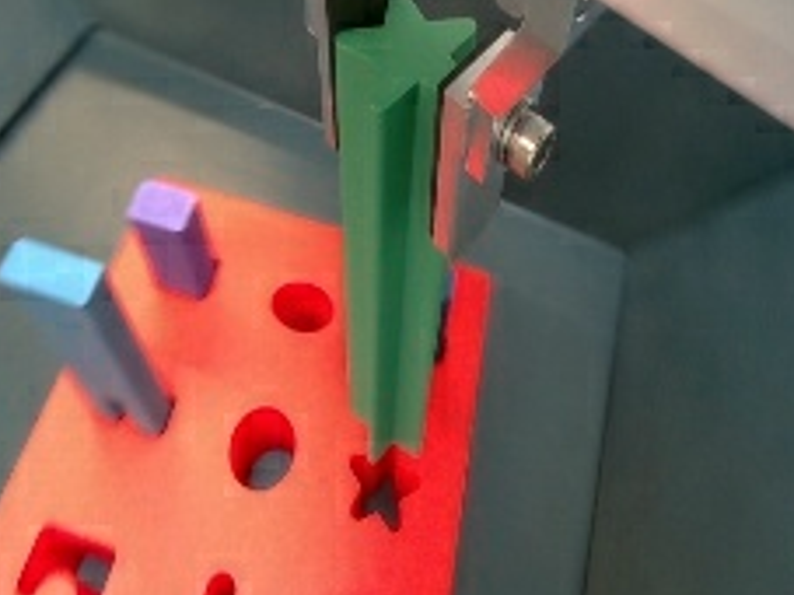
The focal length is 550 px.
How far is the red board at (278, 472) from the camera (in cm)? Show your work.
Actual span: about 23.1 cm
Edges: (30, 442), (464, 496)
Apparent span = sqrt((464 - 30)^2 + (496 - 442)^2) = 437 px
Distance from the camera = focal length * actual span / apparent span = 550 * 23.1 / 437 = 29.1 cm
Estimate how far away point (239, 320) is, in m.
0.324
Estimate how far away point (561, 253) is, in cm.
41.5
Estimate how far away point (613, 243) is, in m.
0.417
